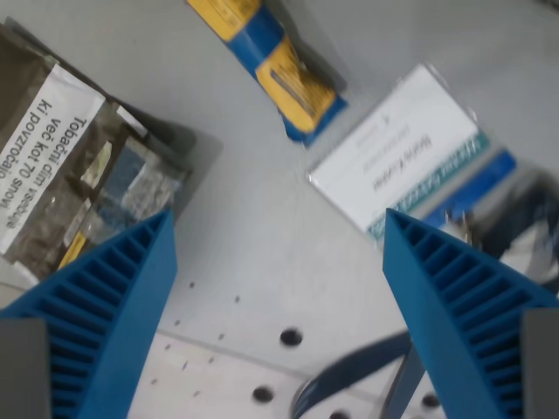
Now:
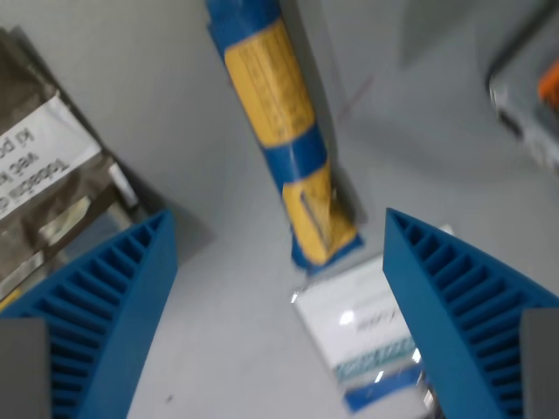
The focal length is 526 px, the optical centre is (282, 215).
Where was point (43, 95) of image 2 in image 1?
[46, 67]
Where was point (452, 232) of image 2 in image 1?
[428, 69]
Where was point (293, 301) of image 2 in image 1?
[310, 181]
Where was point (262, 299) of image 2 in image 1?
[282, 188]
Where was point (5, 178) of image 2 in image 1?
[41, 147]
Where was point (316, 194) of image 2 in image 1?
[283, 67]
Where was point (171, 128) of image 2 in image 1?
[153, 59]
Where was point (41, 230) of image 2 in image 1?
[82, 178]
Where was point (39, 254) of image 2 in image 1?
[87, 200]
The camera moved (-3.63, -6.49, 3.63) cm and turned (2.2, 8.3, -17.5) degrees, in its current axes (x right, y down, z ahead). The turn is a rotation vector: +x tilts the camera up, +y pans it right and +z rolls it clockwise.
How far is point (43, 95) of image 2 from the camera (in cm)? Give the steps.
Same point in image 1: (46, 67)
Lens distortion: small
With the camera's turn undone = (46, 67) rotated by (-2.2, -8.3, 17.5) degrees = (10, -1)
Parallax in y = -1 - 95 = -96 px
Pixels from centre = -1 - 215 = -216 px
Depth = (focal length * move down - pixels from centre * move ahead) / parallax = (526 * (-6.49) - (-216) * 3.63) / (-96) = (-3413.74 - (-784.08)) / (-96) = -2629.66 / (-96) = 27.4 cm
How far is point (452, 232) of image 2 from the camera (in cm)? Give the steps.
Same point in image 1: (428, 69)
Lens distortion: small
With the camera's turn undone = (428, 69) rotated by (-2.2, -8.3, 17.5) degrees = (381, 132)
Parallax in y = 132 - 232 = -100 px
Pixels from centre = 132 - 215 = -83 px
Depth = (focal length * move down - pixels from centre * move ahead) / parallax = (526 * (-6.49) - (-83) * 3.63) / (-100) = (-3413.74 - (-301.29)) / (-100) = -3112.45 / (-100) = 31.1 cm
